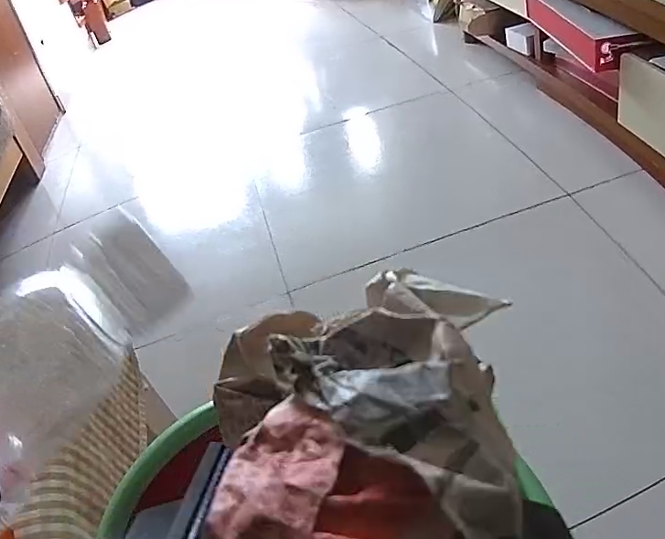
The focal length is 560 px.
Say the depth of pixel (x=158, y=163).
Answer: 5.3 feet.
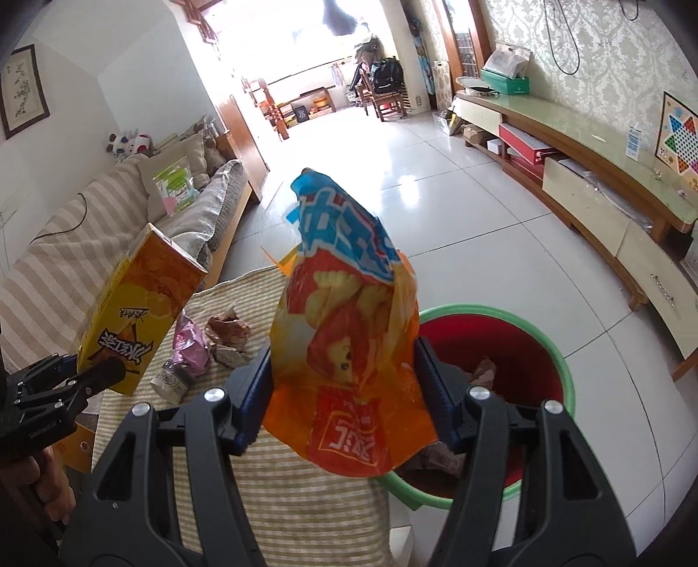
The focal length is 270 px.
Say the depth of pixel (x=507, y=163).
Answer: 3.8 feet.
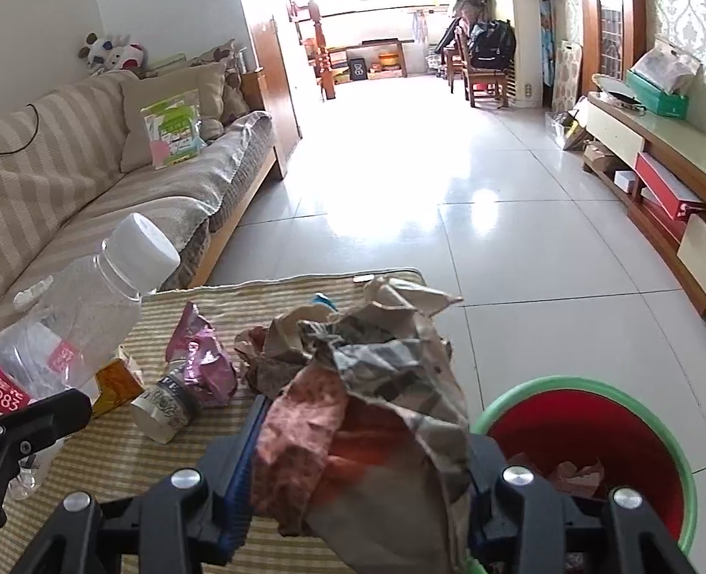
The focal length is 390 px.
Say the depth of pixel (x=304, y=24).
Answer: 9.9 feet.
